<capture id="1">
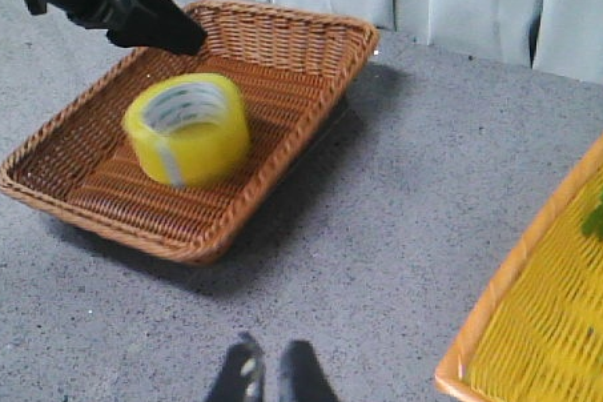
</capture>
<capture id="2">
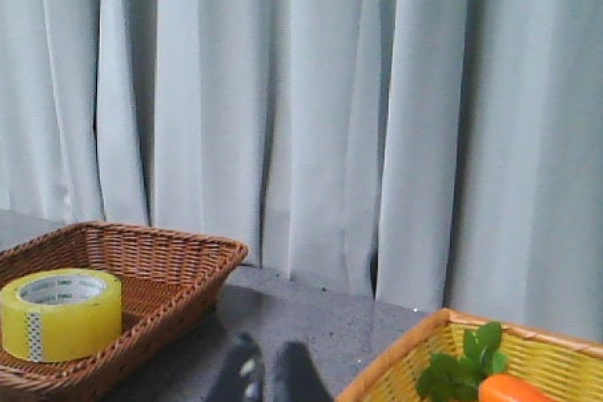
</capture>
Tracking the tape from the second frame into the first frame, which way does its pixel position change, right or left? right
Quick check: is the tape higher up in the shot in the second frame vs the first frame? no
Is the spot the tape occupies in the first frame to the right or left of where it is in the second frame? right
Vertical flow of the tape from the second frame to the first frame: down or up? up
